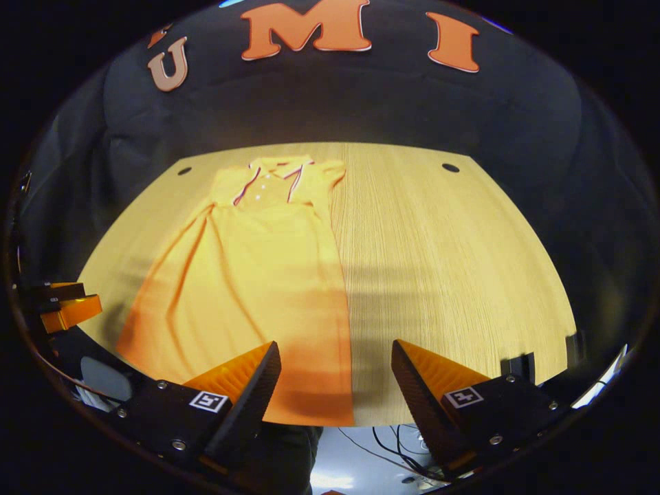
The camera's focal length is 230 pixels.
is the spot at column 334, row 343 closer than 10 centimetres to the camera
Yes or no?

No.

What's the distance from my viewpoint to the spot at column 311, row 110? A rough figure will do. Say it as you would aloud.

Fifty-four centimetres.

The spot at column 371, row 246 or the spot at column 271, row 373, which one's closer?

The spot at column 271, row 373.

In this photo, does the spot at column 425, row 314 lie less than 10 centimetres from the point the shot was taken from? Yes or no?

No.

